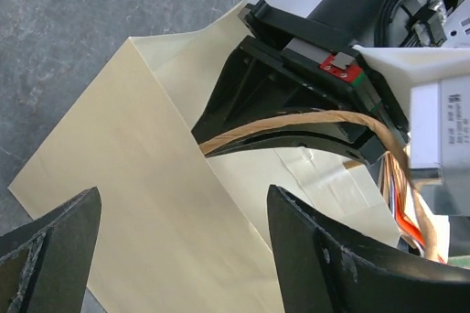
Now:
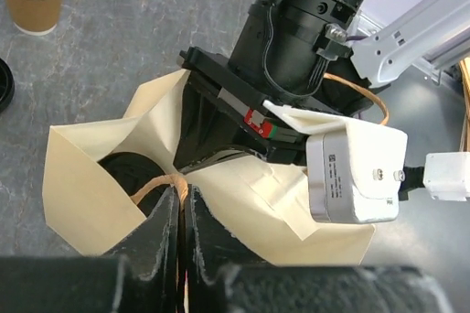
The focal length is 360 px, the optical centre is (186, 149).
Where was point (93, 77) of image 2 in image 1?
[57, 50]
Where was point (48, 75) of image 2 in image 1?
[3, 36]
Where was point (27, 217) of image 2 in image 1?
out of view
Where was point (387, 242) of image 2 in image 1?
hidden
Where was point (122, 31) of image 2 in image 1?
[94, 10]
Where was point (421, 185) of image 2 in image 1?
moved
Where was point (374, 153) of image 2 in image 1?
out of view
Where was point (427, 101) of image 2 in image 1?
hidden
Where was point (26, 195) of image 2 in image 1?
out of view
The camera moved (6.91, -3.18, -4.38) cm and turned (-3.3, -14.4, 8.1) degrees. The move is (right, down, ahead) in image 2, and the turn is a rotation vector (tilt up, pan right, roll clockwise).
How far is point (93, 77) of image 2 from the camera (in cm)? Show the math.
Same point in image 1: (57, 50)
Lens distortion: small
Without the rotation = (57, 50) rotated by (3.3, 14.4, -8.1) degrees = (138, 46)
Shift in x = 138 - 93 = 45 px
Pixels from centre = 138 - 186 = -48 px
Depth = (focal length · move right - pixels from centre · move ahead) / shift = (360 · 6.91 - (-48) · (-4.38)) / 45 = (2487.6 - 210.24) / 45 = 2277.36 / 45 = 50.6 cm
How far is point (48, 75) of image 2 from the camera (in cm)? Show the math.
Same point in image 1: (3, 36)
Lens distortion: small
Without the rotation = (3, 36) rotated by (3.3, 14.4, -8.1) degrees = (90, 43)
Shift in x = 90 - 48 = 42 px
Pixels from centre = 90 - 186 = -96 px
Depth = (focal length · move right - pixels from centre · move ahead) / shift = (360 · 6.91 - (-96) · (-4.38)) / 42 = (2487.6 - 420.48) / 42 = 2067.12 / 42 = 49.2 cm
